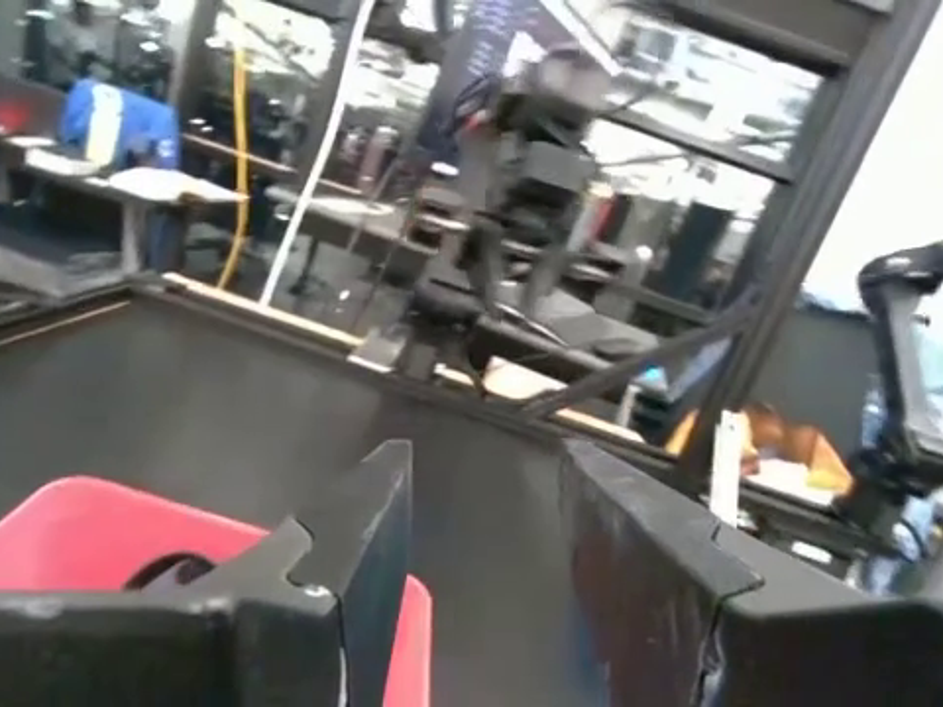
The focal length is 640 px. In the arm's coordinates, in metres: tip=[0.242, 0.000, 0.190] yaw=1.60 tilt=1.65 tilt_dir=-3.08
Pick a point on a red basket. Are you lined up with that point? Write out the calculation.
Red basket: pixel (89, 541)
Going straight down, the gripper lands: below the image
Error right in the image ≈ -0.127 m
Error up in the image ≈ 0.172 m
Image right, in the arm's axes = (cos(yaw), sin(yaw)) = (cos(1.60), sin(1.60)) = (-0.029, 1.000)
Image up, in the arm's axes = (-sin(yaw), cos(yaw)) = (-1.000, -0.029)
Move = error right × image right + error up × image up = -0.127 × (-0.029, 1.000) + 0.172 × (-1.000, -0.029) = (-0.168, -0.132) m
Goal = tip + move = (0.242, 0.000) + (-0.168, -0.132) = (0.074, -0.132) m
Length of the move = √((-0.168)² + (-0.132)²) = 0.214 m
Lined up (within 0.02 m)? 0.214 ≥ 0.02, so no
